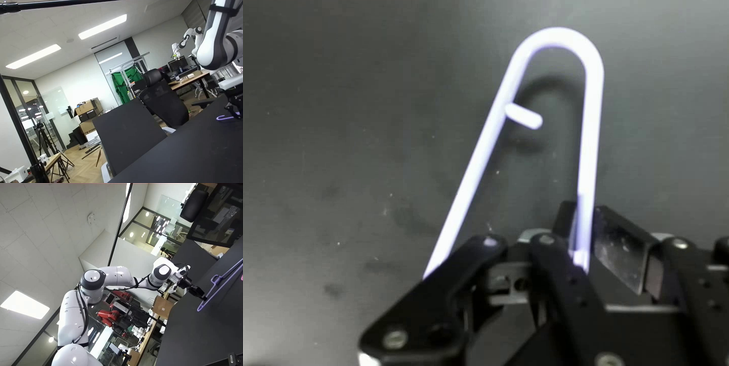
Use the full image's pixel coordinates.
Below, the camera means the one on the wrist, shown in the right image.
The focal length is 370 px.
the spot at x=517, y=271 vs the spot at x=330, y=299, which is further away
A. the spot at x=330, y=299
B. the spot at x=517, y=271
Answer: A.
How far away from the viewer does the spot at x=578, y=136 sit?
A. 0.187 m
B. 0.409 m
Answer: A.
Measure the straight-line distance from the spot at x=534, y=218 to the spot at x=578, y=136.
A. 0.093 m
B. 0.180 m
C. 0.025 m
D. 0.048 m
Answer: D.
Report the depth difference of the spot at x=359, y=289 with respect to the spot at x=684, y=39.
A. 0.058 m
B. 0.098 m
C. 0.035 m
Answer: C.
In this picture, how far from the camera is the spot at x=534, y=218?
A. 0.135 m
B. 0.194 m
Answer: B.
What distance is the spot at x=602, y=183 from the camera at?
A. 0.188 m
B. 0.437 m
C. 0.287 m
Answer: A.
